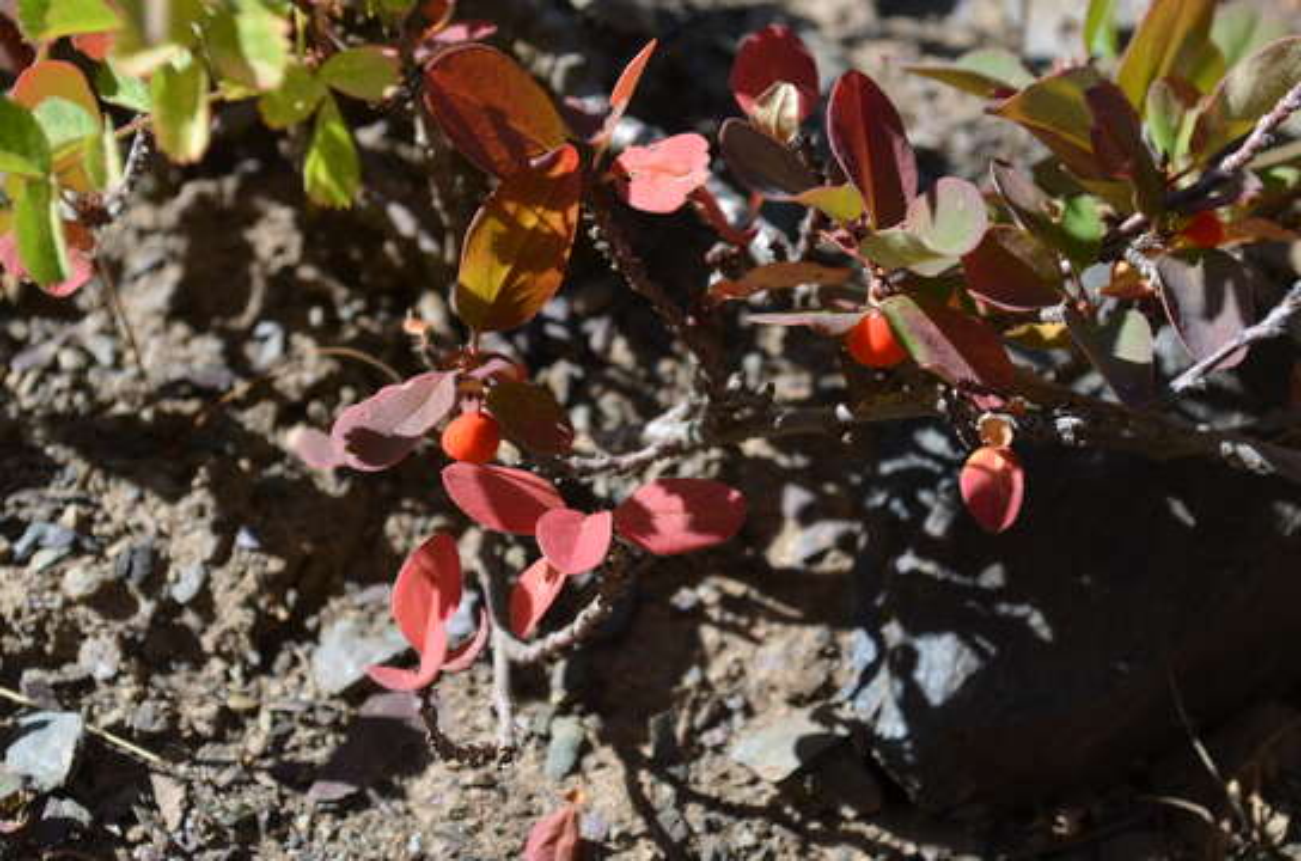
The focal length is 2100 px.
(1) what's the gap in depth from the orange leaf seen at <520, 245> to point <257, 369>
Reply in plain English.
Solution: It's 8.1 cm farther away.
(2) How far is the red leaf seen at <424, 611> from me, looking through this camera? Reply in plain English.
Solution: Approximately 28.1 cm.
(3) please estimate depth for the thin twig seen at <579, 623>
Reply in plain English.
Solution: About 29.2 cm from the camera.
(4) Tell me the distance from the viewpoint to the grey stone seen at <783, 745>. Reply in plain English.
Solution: I'd estimate 32.1 cm.
